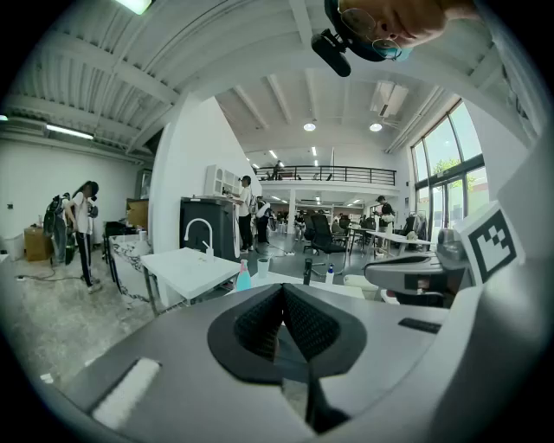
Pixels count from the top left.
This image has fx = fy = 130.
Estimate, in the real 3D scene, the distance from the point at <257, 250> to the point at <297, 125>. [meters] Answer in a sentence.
The real-world distance between the point at <257, 250> and the point at <297, 125> is approximately 6.48 meters.
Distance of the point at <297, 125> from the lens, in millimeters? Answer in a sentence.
The point at <297, 125> sits 5840 millimeters from the camera.
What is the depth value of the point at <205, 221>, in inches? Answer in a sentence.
The z-distance from the camera to the point at <205, 221> is 36 inches.
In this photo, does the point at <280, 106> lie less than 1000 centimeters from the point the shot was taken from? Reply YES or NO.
YES
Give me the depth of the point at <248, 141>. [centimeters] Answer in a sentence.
The point at <248, 141> has a depth from the camera of 666 centimeters.
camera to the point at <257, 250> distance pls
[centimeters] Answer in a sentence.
The point at <257, 250> sits 302 centimeters from the camera.
